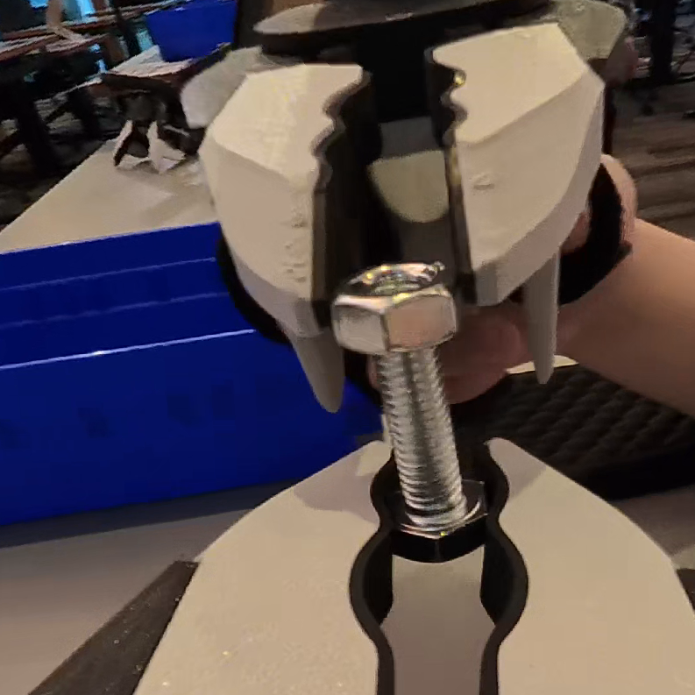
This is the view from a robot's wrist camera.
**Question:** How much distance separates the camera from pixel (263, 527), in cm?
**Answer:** 10.1 cm

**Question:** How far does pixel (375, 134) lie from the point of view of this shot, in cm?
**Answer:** 15.7 cm

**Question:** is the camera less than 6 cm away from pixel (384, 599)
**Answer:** No

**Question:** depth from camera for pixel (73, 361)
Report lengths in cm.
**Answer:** 37.7 cm

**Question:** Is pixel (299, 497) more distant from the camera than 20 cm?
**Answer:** No

